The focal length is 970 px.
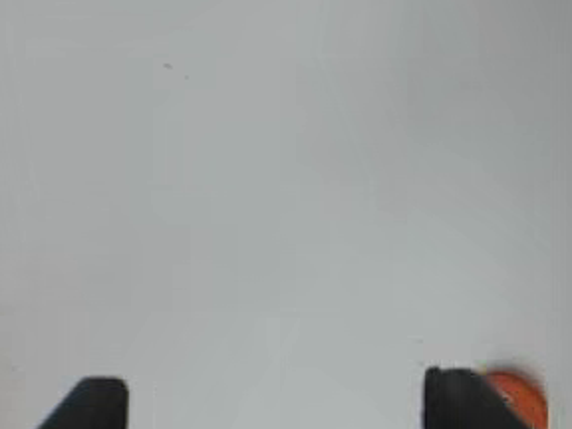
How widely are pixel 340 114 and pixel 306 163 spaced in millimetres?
22

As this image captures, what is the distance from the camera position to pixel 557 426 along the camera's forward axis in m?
0.340

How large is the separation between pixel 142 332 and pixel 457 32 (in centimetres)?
16.1

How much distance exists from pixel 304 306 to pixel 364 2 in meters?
0.111

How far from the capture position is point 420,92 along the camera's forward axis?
1.128ft

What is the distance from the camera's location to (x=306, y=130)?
1.160 ft

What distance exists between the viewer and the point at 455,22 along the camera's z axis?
34.0cm

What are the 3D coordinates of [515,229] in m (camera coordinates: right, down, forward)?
(0.080, 0.005, 0.339)

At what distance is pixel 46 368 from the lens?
38.2cm

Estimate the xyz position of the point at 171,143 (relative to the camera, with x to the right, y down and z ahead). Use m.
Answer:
(-0.043, -0.026, 0.365)

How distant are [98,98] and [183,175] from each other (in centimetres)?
4.4

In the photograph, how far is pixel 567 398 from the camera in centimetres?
33.9

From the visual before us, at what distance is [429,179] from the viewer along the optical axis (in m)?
0.345

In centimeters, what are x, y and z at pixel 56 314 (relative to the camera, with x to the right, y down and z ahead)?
(-9.0, 3.9, 38.0)

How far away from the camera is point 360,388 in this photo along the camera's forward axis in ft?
1.164

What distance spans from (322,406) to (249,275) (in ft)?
0.183

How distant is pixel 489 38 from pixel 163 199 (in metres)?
0.132

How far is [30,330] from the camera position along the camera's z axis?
38.3 cm
